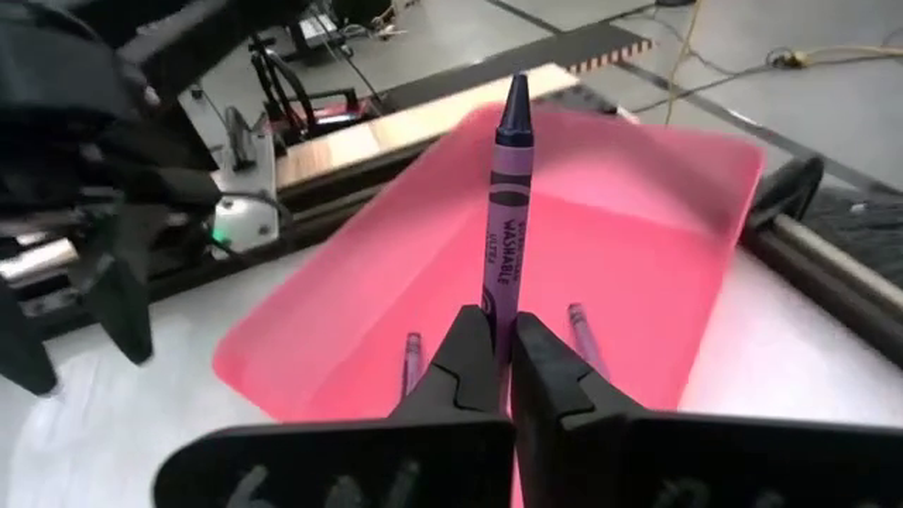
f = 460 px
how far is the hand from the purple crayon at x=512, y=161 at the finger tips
approx 4.2 centimetres
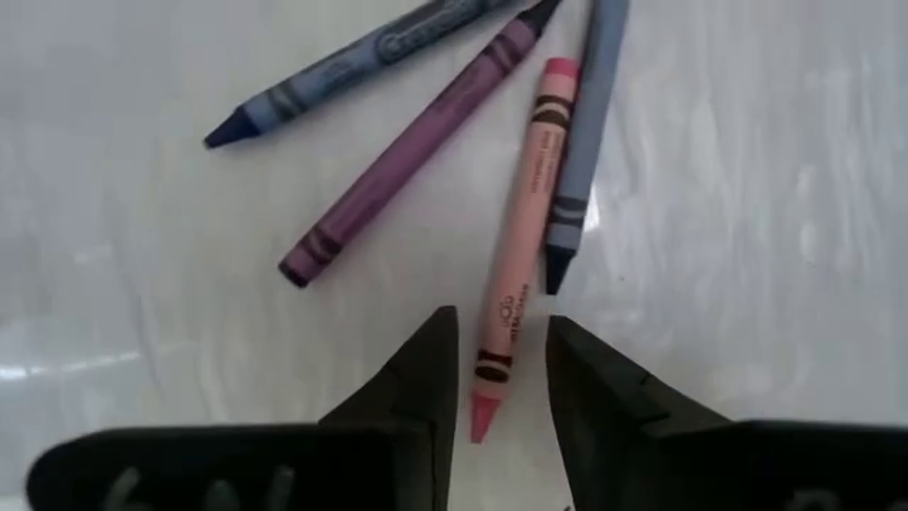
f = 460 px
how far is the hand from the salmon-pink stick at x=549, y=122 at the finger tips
approx 5.0 centimetres
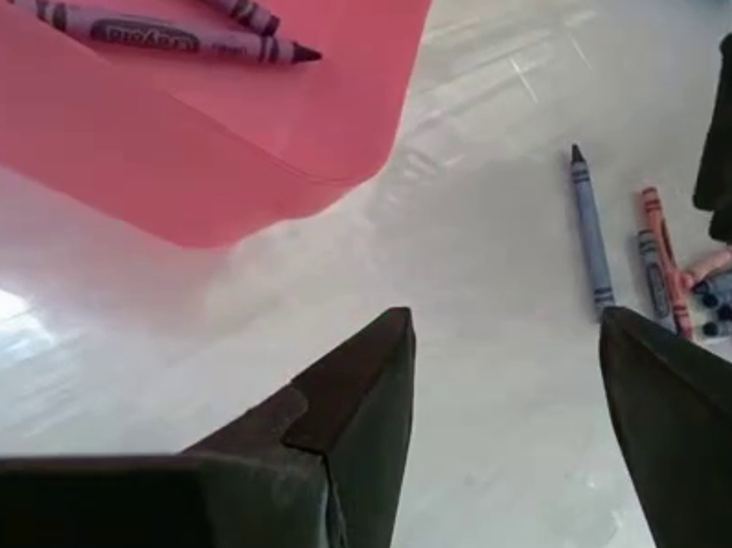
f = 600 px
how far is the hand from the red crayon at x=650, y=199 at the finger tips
approx 21.4 centimetres
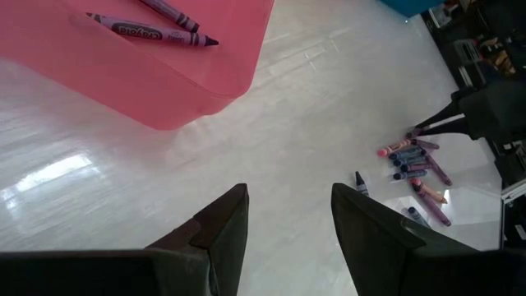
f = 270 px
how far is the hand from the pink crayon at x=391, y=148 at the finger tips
approx 27.5 centimetres
